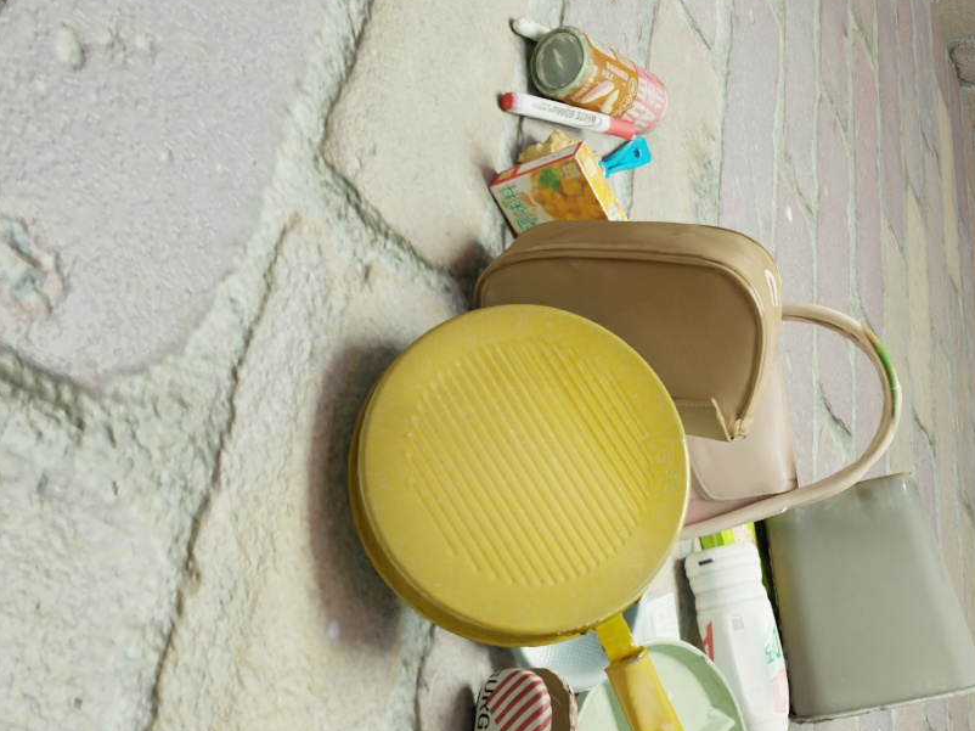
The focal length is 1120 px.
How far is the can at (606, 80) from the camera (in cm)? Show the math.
Opposite edges: (532, 50), (666, 104)
Physical span ≈ 12.2 cm
Span in the image = √((666 - 532)² + (104 - 50)²) = 144 px
Distance = focal length · physical span / span in the image = 1120 · 12.2 / 144 = 94.9 cm
